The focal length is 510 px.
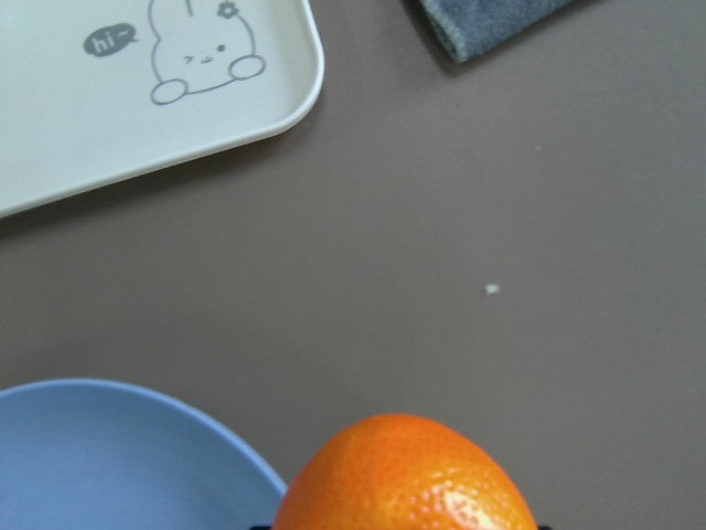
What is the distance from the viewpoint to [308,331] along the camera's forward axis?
9.38 inches

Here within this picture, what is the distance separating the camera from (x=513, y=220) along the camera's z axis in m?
0.236

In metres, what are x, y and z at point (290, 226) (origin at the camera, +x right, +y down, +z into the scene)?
(-0.031, -0.018, 0.245)

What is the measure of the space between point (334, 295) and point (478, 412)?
8.3 centimetres

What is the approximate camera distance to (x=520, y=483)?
8.74 inches

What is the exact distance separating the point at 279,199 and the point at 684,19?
8.34 inches

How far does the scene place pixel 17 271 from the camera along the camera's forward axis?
254mm

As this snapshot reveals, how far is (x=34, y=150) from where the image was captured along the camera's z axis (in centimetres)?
26.0

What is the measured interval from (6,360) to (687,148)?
34.0 centimetres

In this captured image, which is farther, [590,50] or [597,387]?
[590,50]

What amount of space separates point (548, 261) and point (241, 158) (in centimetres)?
15.4

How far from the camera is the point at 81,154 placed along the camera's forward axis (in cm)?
25.7

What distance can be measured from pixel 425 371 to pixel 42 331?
186 millimetres

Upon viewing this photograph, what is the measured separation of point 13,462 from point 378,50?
0.839ft

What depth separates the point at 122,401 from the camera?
213mm

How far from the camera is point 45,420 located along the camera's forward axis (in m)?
0.220

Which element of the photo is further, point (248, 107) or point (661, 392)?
point (248, 107)

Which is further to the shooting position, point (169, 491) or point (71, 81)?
point (71, 81)

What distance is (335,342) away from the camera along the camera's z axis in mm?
236

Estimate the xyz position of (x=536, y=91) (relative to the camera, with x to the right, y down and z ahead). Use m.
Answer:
(0.087, -0.082, 0.243)

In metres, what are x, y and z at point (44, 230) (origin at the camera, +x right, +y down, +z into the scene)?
(-0.156, -0.017, 0.256)
